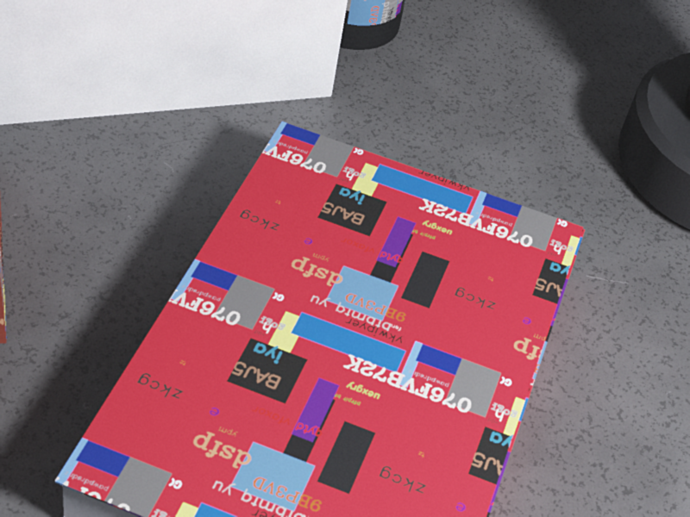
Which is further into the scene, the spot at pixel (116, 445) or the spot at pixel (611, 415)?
spot at pixel (611, 415)

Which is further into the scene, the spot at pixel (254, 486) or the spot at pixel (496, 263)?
spot at pixel (496, 263)

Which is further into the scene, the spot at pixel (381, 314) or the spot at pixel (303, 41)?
spot at pixel (303, 41)

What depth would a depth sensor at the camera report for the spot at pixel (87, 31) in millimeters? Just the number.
537

